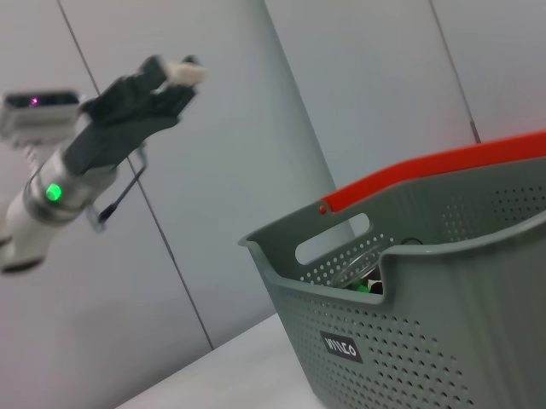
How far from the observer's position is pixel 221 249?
903 millimetres

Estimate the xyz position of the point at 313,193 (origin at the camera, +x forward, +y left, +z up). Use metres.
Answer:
(0.981, -0.067, 0.023)

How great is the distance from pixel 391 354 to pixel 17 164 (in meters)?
0.64

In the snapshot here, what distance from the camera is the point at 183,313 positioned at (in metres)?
0.87

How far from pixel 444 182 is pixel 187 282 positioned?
466 millimetres

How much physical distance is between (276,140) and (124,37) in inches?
12.17

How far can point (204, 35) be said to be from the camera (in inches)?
35.42

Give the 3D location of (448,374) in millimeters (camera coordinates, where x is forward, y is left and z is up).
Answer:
(316, -103, -102)

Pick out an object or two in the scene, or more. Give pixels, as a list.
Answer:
- small white block (181,72)

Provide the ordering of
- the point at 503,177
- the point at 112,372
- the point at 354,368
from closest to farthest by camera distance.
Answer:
the point at 354,368
the point at 503,177
the point at 112,372

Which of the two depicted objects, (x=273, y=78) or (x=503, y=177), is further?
(x=273, y=78)

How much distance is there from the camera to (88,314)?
2.644 feet

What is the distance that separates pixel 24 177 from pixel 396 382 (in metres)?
0.63

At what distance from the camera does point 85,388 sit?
798 mm

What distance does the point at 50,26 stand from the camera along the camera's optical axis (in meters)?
0.80

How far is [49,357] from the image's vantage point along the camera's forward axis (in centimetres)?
78.0

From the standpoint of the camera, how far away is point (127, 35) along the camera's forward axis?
33.28 inches

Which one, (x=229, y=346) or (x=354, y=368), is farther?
(x=229, y=346)
